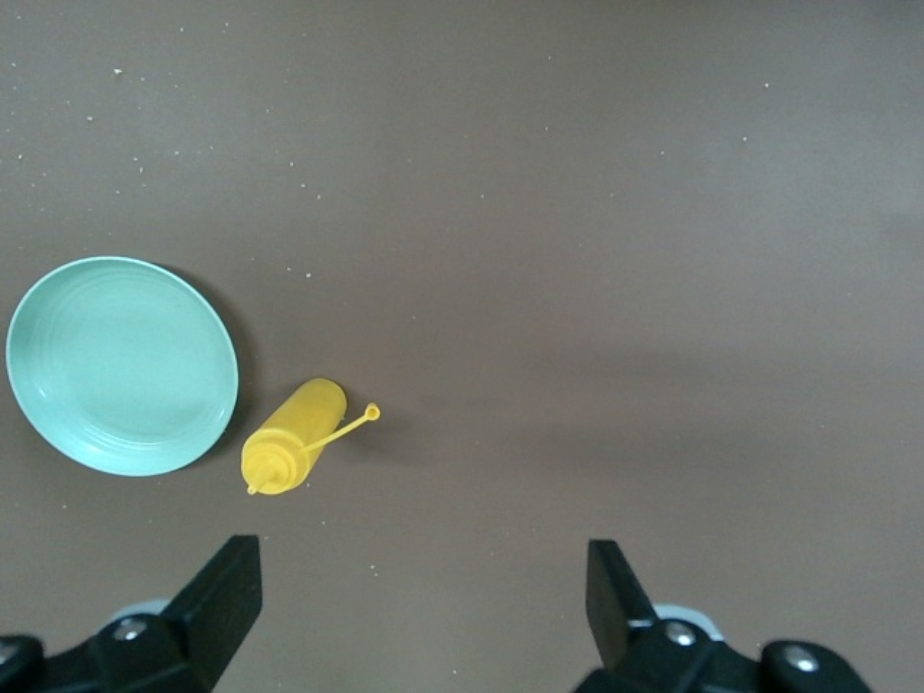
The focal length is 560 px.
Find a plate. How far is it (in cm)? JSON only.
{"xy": [123, 364], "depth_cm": 50.4}
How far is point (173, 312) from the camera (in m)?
0.492
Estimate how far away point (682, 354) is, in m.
0.509
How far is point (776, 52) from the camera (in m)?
0.454
